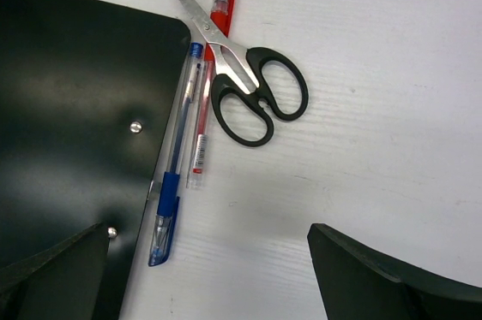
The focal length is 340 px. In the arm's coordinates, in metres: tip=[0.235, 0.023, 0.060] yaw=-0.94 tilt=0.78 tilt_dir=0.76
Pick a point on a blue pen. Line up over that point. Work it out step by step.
Blue pen: at (172, 183)
Spot straight below the gripper: (222, 208)
Gap right in the image ≈ -0.031 m
Gap up in the image ≈ 0.017 m
Image right, in the arm's axes = (cos(yaw), sin(yaw)) = (cos(-0.94), sin(-0.94)) = (0.590, -0.808)
Image up, in the arm's axes = (-sin(yaw), cos(yaw)) = (0.808, 0.590)
Move = gap right · image right + gap up · image up = -0.031 · (0.590, -0.808) + 0.017 · (0.808, 0.590) = (-0.005, 0.035) m
Target = tip + move = (0.235, 0.023) + (-0.005, 0.035) = (0.230, 0.058) m
Distance to move = √((-0.005)² + 0.035²) = 0.035 m
Lined up already (within 0.02 m)? 0.035 ≥ 0.02, so no
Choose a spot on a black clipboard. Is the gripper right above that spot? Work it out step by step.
Black clipboard: at (36, 127)
Spot straight below the gripper: (222, 208)
Gap right in the image ≈ -0.126 m
Gap up in the image ≈ 0.055 m
Image right, in the arm's axes = (cos(yaw), sin(yaw)) = (cos(-0.94), sin(-0.94)) = (0.590, -0.808)
Image up, in the arm's axes = (-sin(yaw), cos(yaw)) = (0.808, 0.590)
Move = gap right · image right + gap up · image up = -0.126 · (0.590, -0.808) + 0.055 · (0.808, 0.590) = (-0.030, 0.134) m
Target = tip + move = (0.235, 0.023) + (-0.030, 0.134) = (0.205, 0.157) m
Distance to move = √((-0.030)² + 0.134²) = 0.137 m
Lined up (within 0.02 m)? 0.137 ≥ 0.02, so no
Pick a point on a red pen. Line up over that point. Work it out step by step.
Red pen: at (206, 115)
Spot straight below the gripper: (222, 208)
Gap right in the image ≈ -0.009 m
Gap up in the image ≈ 0.060 m
Image right, in the arm's axes = (cos(yaw), sin(yaw)) = (cos(-0.94), sin(-0.94)) = (0.590, -0.808)
Image up, in the arm's axes = (-sin(yaw), cos(yaw)) = (0.808, 0.590)
Move = gap right · image right + gap up · image up = -0.009 · (0.590, -0.808) + 0.060 · (0.808, 0.590) = (0.043, 0.043) m
Target = tip + move = (0.235, 0.023) + (0.043, 0.043) = (0.278, 0.066) m
Distance to move = √(0.043² + 0.043²) = 0.061 m
Lined up already (within 0.02 m)? 0.061 ≥ 0.02, so no
